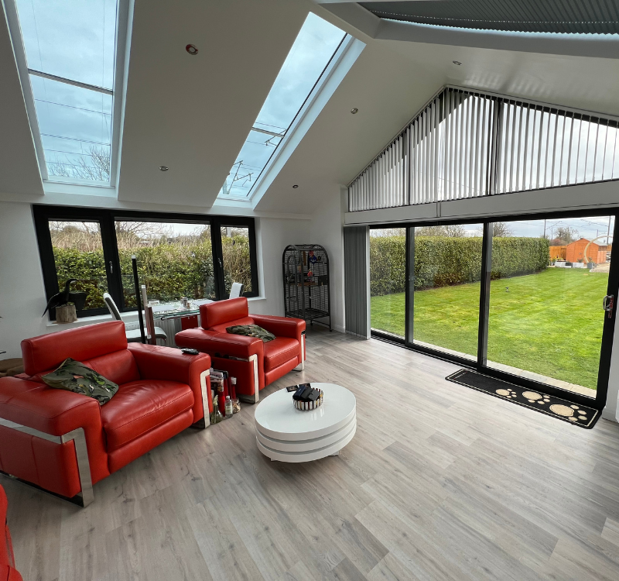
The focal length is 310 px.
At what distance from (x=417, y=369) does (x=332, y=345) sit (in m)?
1.40

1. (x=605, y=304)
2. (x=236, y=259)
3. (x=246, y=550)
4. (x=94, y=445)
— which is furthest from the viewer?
(x=236, y=259)

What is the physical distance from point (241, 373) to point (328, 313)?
9.75 ft

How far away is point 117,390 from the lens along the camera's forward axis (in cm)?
250

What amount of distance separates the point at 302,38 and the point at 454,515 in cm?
393

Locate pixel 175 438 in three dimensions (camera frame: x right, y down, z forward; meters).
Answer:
(-1.15, 1.27, 2.69)

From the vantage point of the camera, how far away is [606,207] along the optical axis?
262 cm

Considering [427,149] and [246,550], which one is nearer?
[246,550]

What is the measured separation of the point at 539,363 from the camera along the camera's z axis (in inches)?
133

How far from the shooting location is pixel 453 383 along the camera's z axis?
355 centimetres

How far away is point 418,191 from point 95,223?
4.36 meters

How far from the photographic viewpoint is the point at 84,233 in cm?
415

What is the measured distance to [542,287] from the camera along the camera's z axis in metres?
3.24

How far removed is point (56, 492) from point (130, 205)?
3414mm

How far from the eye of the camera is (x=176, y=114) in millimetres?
3014

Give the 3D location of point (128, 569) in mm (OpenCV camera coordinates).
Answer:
(-910, 1406, 1584)

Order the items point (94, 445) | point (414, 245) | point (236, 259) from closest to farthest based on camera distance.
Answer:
point (94, 445) < point (414, 245) < point (236, 259)

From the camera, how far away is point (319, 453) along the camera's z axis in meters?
2.19

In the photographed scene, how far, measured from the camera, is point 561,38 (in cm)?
204

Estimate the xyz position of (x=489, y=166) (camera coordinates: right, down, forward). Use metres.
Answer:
(1.93, -1.33, 3.38)

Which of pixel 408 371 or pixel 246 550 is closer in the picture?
pixel 246 550

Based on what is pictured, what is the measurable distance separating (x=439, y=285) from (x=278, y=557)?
360 cm

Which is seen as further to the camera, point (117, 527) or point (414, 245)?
point (414, 245)
